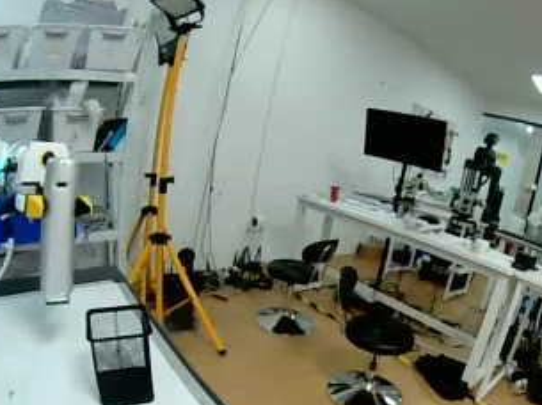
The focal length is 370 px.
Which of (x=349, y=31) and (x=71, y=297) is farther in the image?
(x=349, y=31)

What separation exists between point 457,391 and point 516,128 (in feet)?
15.979

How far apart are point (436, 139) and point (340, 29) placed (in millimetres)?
1720

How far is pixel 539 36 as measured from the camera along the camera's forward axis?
264.9 centimetres

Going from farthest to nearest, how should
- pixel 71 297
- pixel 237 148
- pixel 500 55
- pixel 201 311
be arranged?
1. pixel 500 55
2. pixel 237 148
3. pixel 201 311
4. pixel 71 297

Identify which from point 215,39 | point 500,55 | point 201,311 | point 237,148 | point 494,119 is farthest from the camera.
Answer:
point 494,119

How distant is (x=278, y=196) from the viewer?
327.3cm

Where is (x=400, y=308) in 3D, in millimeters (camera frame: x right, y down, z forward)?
(860, 695, 2316)

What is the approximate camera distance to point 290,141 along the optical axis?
3.248m

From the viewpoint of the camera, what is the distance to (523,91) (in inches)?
165.95

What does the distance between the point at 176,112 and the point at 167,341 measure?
2290mm

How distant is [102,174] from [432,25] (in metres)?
3.361

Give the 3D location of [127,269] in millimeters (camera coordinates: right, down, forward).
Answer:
(-974, 391, 2357)

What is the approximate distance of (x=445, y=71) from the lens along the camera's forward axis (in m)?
4.471

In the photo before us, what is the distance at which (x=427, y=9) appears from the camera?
3.101m

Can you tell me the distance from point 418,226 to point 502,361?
3.509 feet

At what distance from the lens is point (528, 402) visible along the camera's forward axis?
1.491m

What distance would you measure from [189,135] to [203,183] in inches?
15.18

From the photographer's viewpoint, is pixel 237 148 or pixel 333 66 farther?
pixel 333 66

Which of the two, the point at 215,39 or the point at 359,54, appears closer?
the point at 215,39

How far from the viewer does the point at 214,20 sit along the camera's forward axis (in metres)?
2.604

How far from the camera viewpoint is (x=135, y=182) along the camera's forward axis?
8.137ft

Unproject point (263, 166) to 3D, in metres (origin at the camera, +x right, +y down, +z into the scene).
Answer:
(-0.065, -0.305, 3.140)
